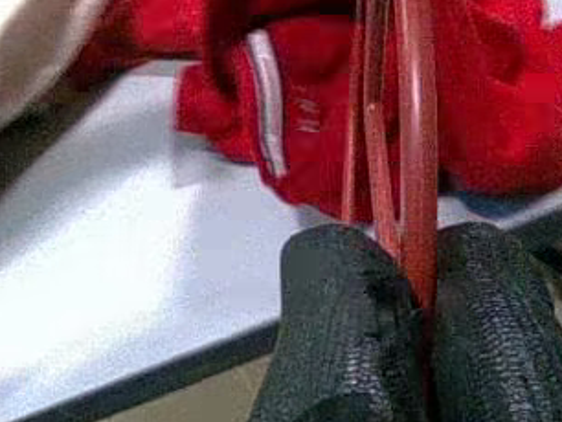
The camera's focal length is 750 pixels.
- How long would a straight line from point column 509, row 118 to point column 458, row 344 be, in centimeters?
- 20.2cm
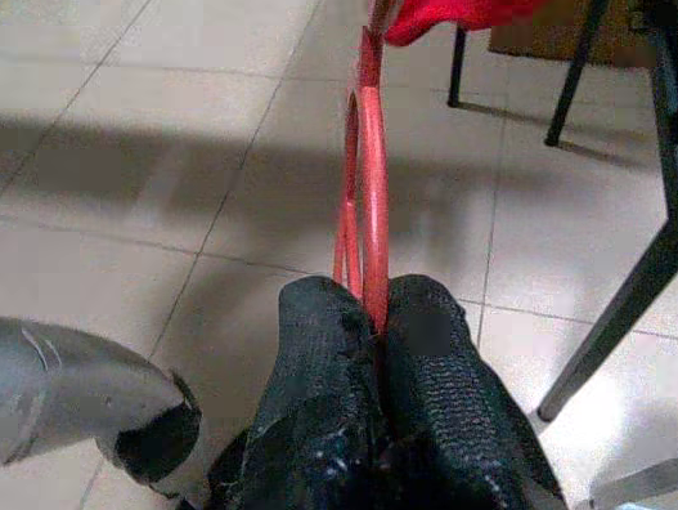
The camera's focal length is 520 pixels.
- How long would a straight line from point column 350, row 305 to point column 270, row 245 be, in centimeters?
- 96.8cm
